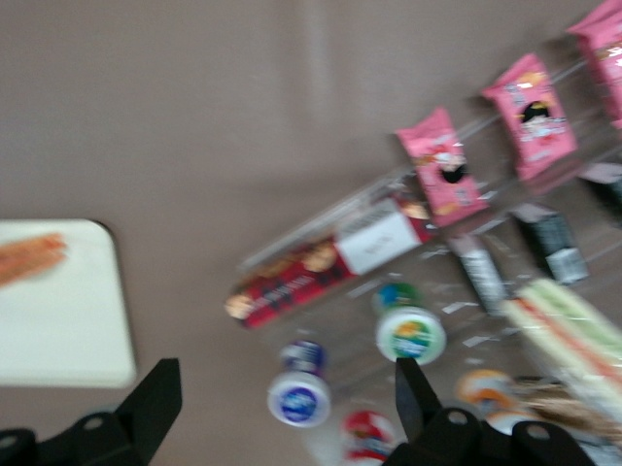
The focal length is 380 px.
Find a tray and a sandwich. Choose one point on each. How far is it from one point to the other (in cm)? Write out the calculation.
Tray: pixel (58, 320), depth ≈ 56.7 cm
Sandwich: pixel (573, 340), depth ≈ 31.0 cm
Offset across the image ≈ 61.0 cm
Depth offset = 56.7 − 31.0 = 25.7 cm
Distance = √(offset across the image² + depth offset²) = √(61.0² + 25.7²) = 66.2 cm
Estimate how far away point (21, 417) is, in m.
0.626
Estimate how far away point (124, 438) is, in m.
0.090
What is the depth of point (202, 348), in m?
0.565
